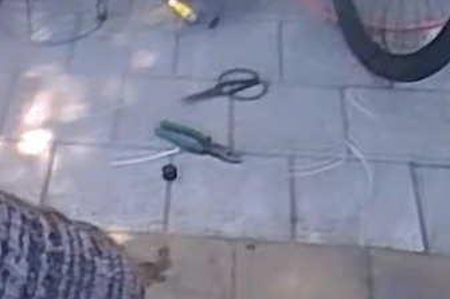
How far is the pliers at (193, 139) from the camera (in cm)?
191.0
